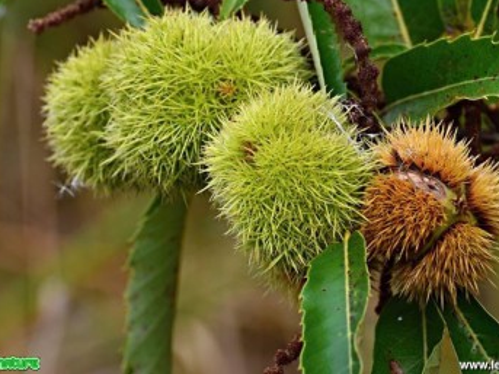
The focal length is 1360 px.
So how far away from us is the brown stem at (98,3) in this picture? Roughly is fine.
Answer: approximately 532 mm
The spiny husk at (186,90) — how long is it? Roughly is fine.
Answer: approximately 71 mm
